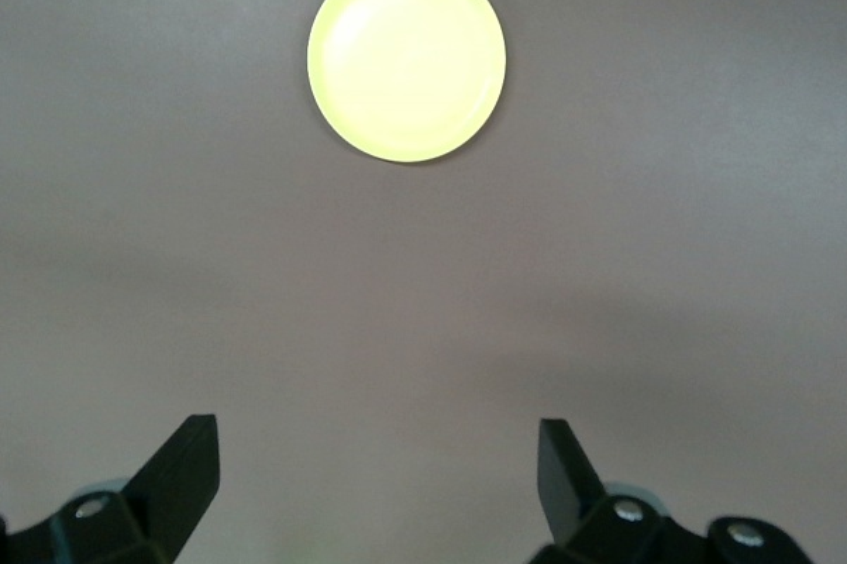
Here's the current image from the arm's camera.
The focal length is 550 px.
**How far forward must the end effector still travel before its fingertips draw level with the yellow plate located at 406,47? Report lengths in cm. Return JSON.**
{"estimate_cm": 37.6}

